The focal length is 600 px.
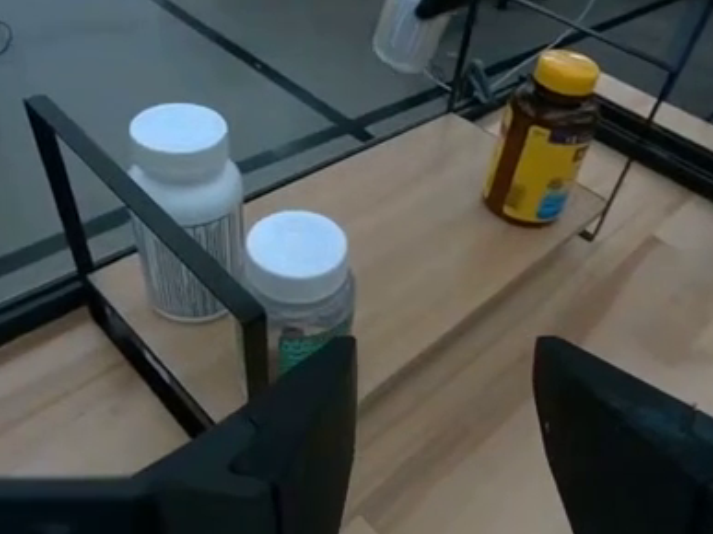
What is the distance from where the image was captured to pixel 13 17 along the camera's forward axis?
108.50 inches

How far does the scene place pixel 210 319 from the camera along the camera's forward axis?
0.400 meters

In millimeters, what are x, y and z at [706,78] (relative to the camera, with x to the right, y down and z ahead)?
(1897, -1024, 3082)

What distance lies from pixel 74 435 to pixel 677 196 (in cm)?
63.5

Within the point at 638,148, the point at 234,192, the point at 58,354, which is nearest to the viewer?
the point at 234,192

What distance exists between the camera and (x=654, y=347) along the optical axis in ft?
1.597

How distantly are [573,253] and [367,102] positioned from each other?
218.0cm

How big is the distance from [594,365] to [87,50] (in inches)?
116.53

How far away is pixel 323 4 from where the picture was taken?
3.354 metres

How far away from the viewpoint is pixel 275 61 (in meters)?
2.787

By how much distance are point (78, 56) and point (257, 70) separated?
73.5cm

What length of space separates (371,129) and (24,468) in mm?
2208

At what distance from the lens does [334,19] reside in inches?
126.98

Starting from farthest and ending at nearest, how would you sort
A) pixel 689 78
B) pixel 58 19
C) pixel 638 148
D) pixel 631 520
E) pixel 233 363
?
pixel 689 78 > pixel 58 19 > pixel 638 148 > pixel 233 363 > pixel 631 520

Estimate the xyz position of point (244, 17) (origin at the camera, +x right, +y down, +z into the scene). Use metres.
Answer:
(-0.572, -1.283, 3.096)

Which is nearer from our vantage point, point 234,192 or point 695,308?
point 234,192

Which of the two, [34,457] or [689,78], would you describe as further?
[689,78]

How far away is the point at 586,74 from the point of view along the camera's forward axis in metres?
0.424

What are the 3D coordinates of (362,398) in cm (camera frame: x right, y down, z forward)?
(0.4, 8.2, 37.3)

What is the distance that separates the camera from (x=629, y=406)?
0.245ft

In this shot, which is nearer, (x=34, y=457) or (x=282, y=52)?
(x=34, y=457)

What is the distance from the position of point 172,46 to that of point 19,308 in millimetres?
2606

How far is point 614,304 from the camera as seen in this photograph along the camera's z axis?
0.519m
